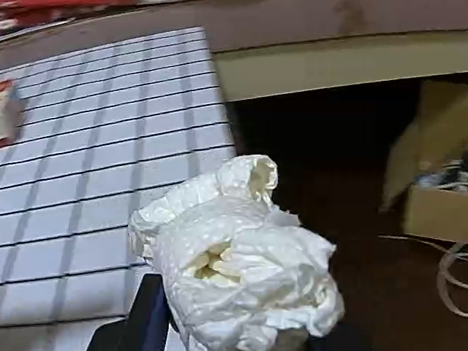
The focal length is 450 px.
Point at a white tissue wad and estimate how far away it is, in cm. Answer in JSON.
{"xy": [251, 287], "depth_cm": 9.3}
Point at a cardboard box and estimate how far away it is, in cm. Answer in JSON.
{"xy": [458, 119], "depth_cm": 91.8}
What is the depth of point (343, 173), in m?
1.01
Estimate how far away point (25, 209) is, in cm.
33.0
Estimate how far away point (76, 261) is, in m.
0.28
